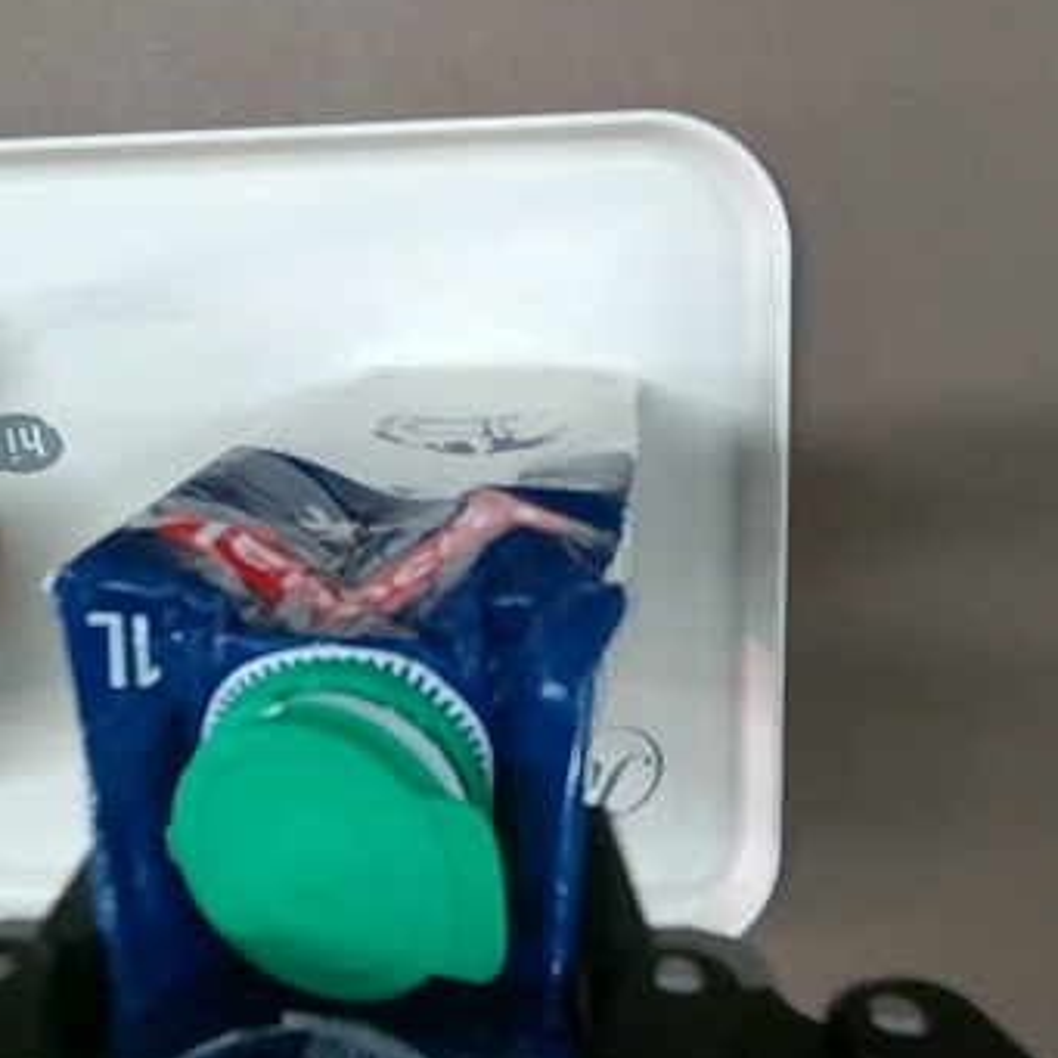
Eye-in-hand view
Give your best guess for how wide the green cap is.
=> 31 millimetres.
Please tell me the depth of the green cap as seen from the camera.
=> 109 millimetres.
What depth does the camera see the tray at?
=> 311 millimetres.
